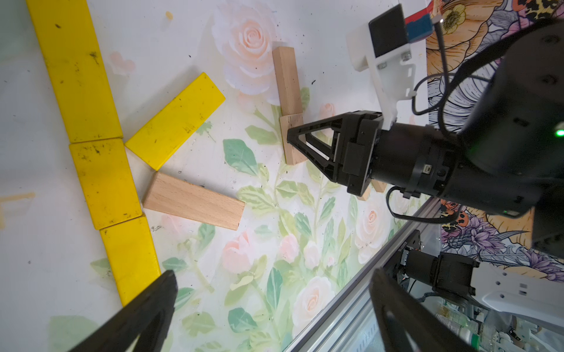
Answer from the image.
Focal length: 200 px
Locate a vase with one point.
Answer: This photo doesn't show any vase.
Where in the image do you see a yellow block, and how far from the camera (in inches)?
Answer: (105, 183), 5.7 in
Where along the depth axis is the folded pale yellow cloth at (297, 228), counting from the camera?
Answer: I can't see the folded pale yellow cloth here.
